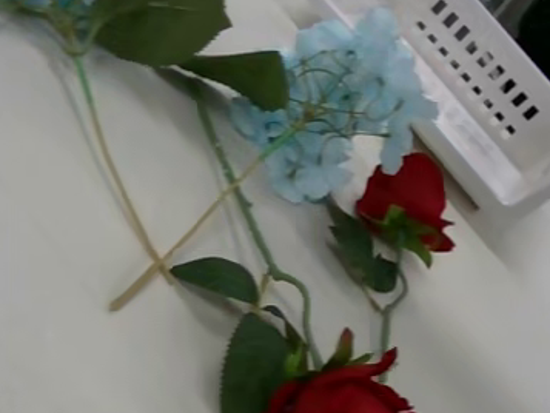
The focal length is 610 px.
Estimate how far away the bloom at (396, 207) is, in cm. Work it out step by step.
Physical size ≈ 7.3 cm
Edge pixels: (358, 215), (445, 199)
Size in pixels = √((445 − 358)² + (215 − 199)²) = 88 px
Distance = focal length × physical size / size in pixels = 610 × 7.3 / 88 = 50.6 cm
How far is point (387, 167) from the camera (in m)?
0.490
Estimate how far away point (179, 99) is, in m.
0.466
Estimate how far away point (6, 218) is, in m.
0.312
